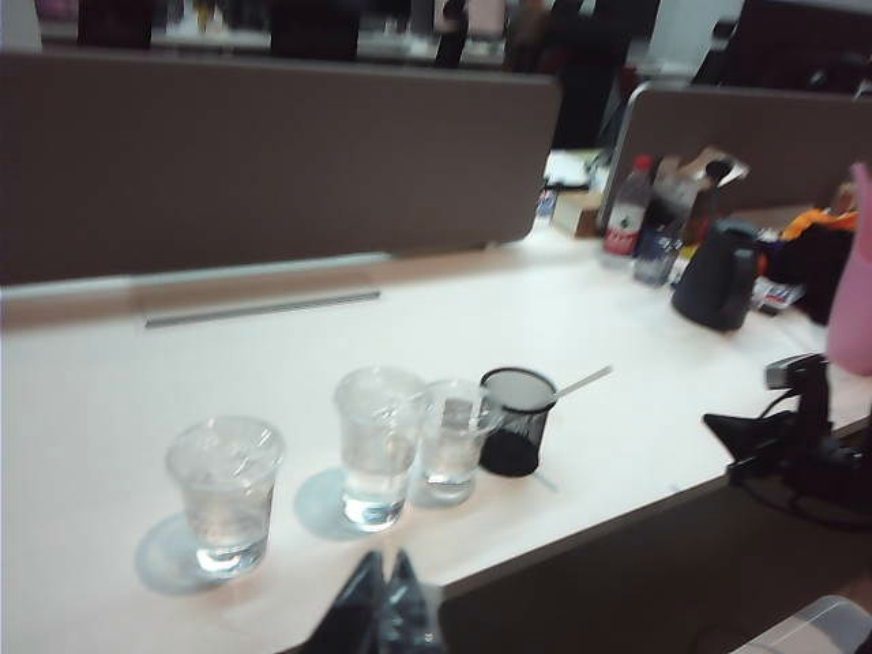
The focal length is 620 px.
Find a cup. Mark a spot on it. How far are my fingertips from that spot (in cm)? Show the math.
Where the fingertips would meet: pixel (387, 576), depth: about 9.5 cm
Cup: pixel (222, 462), depth: about 52.9 cm
Forward = object depth - fingertip depth = 52.9 - 9.5 = 43.4 cm
Right of the fingertips: about -18.2 cm
Down from the fingertips: about 7.6 cm
Straight-line distance = sqrt(forward^2 + right^2 + down^2) = sqrt(43.4^2 + (-18.2)^2 + 7.6^2) = 47.7 cm
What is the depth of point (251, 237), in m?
1.072
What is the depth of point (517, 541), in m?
0.651
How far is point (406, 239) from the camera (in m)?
1.231
